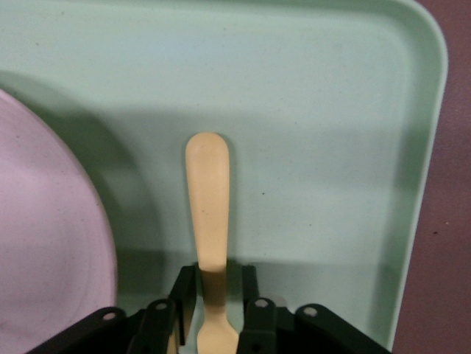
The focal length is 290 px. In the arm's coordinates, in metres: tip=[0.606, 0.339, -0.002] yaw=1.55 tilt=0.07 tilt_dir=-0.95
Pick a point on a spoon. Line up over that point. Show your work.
Spoon: at (207, 149)
Going straight down, the gripper lands at: (218, 282)
Offset right in the picture ≈ -0.002 m
Offset up in the picture ≈ 0.077 m
Picture right, in the arm's axes = (cos(yaw), sin(yaw)) = (cos(1.55), sin(1.55)) = (0.021, 1.000)
Picture up, in the arm's axes = (-sin(yaw), cos(yaw)) = (-1.000, 0.021)
Move = offset right × picture right + offset up × picture up = -0.002 × (0.021, 1.000) + 0.077 × (-1.000, 0.021) = (-0.077, 0.000) m
Target = tip + move = (0.606, 0.339) + (-0.077, 0.000) = (0.529, 0.339) m
Distance to move = √((-0.077)² + 0.000²) = 0.077 m
Lined up already (within 0.02 m)? 0.077 ≥ 0.02, so no
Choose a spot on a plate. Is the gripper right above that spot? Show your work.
Plate: at (57, 263)
Going straight down, the gripper lands at: (218, 282)
Offset right in the picture ≈ -0.090 m
Offset up in the picture ≈ 0.013 m
Picture right, in the arm's axes = (cos(yaw), sin(yaw)) = (cos(1.55), sin(1.55)) = (0.021, 1.000)
Picture up, in the arm's axes = (-sin(yaw), cos(yaw)) = (-1.000, 0.021)
Move = offset right × picture right + offset up × picture up = -0.090 × (0.021, 1.000) + 0.013 × (-1.000, 0.021) = (-0.015, -0.090) m
Target = tip + move = (0.606, 0.339) + (-0.015, -0.090) = (0.591, 0.249) m
Distance to move = √((-0.015)² + (-0.090)²) = 0.091 m
Lined up (within 0.02 m)? 0.091 ≥ 0.02, so no
